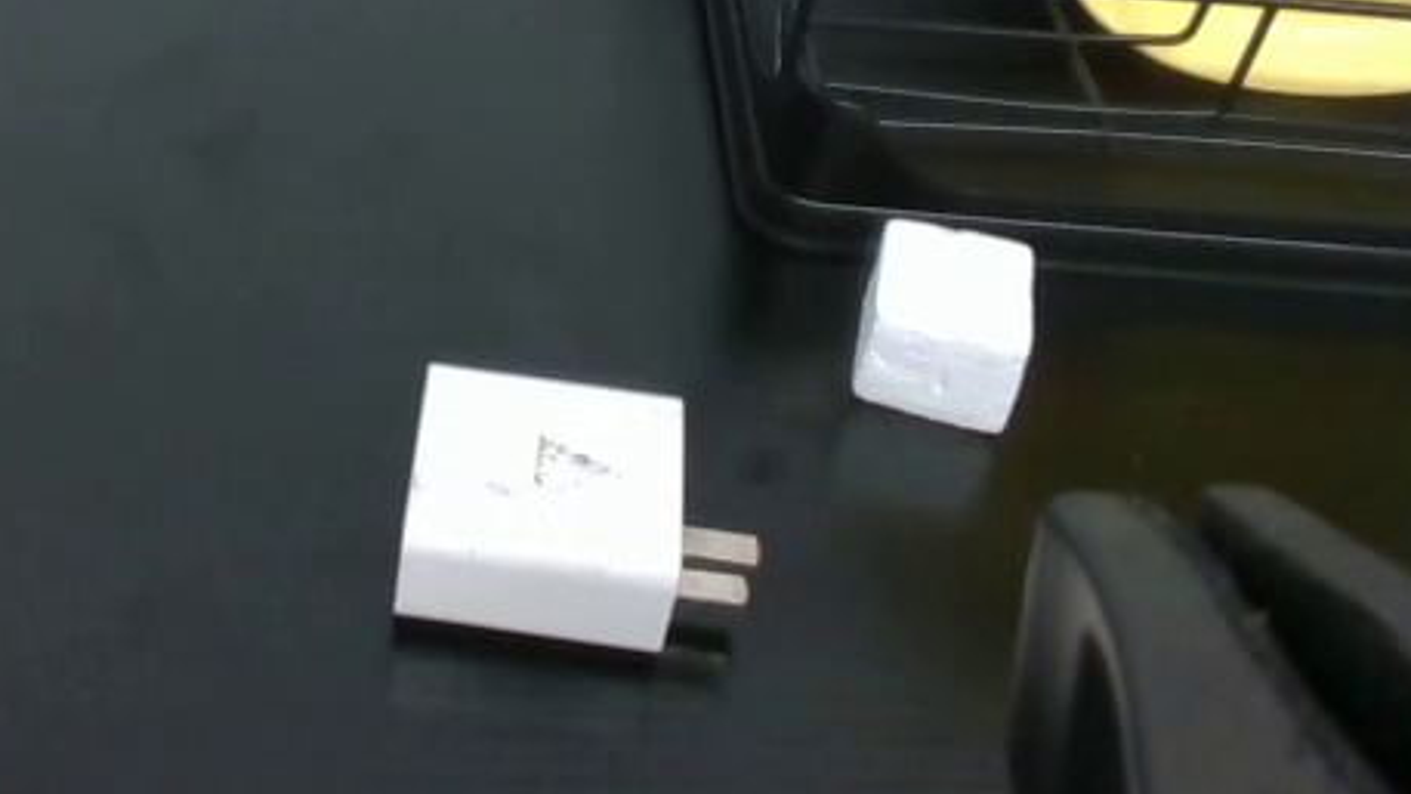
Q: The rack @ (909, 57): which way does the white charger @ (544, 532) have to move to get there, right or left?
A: right
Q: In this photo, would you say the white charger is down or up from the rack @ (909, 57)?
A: down
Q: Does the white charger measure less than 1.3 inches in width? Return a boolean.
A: False
